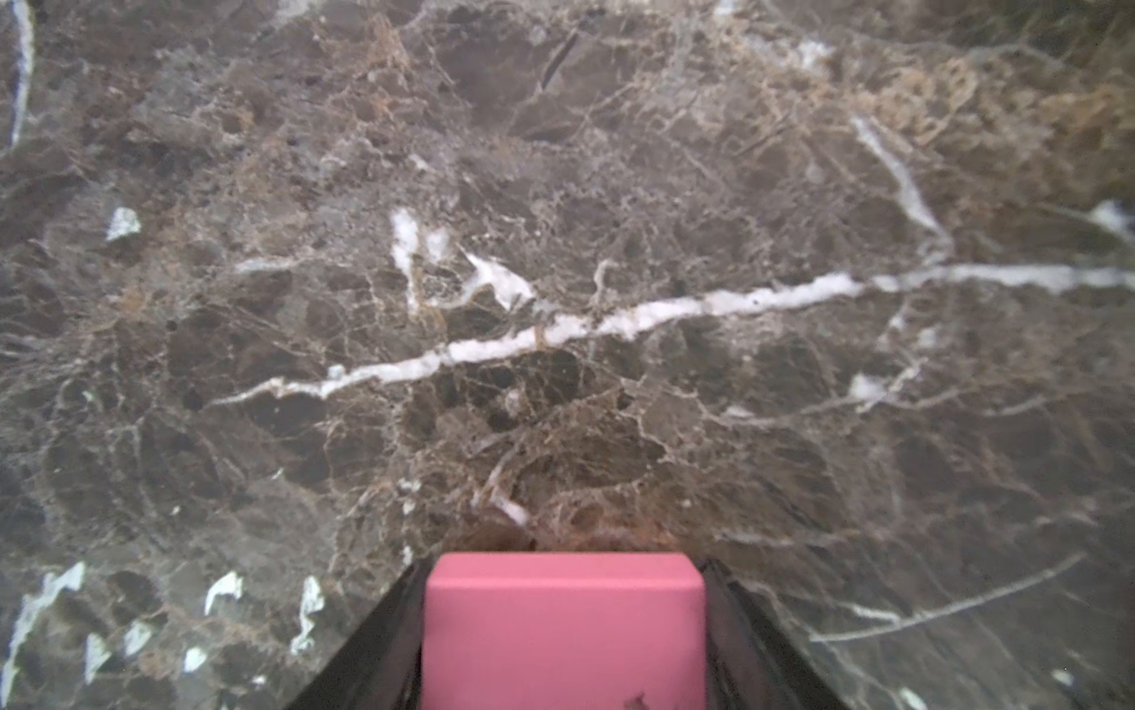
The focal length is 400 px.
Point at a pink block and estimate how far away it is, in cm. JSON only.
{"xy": [550, 632], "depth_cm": 8.2}
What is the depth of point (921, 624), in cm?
9.6
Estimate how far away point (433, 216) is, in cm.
11.0
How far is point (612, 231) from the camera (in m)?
0.106
